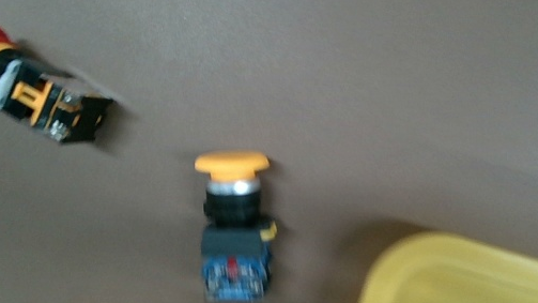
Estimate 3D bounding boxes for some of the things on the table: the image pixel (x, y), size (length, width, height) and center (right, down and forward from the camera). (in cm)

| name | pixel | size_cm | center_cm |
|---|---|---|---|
| yellow push button switch | [224, 166] | [4.0, 1.4, 2.7] | [-2.0, 0.8, 23.0] |

